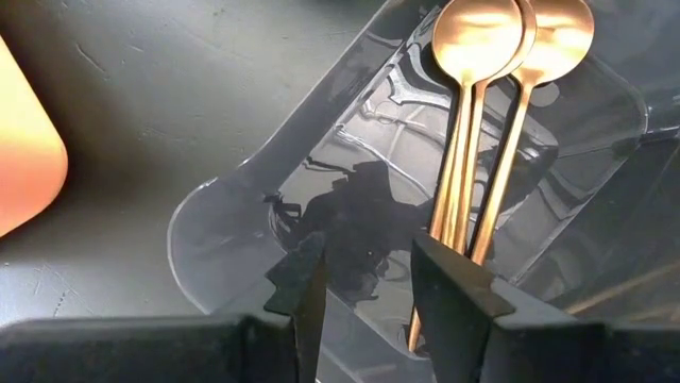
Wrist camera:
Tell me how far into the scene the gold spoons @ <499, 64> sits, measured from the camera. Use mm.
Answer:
167 mm
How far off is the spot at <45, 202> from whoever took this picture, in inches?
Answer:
7.4 in
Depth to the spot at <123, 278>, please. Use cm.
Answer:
19.7 cm
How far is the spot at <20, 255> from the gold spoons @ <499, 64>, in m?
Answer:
0.283 m
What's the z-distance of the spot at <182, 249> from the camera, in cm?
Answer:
19.3 cm
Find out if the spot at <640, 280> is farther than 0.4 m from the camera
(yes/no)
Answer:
No
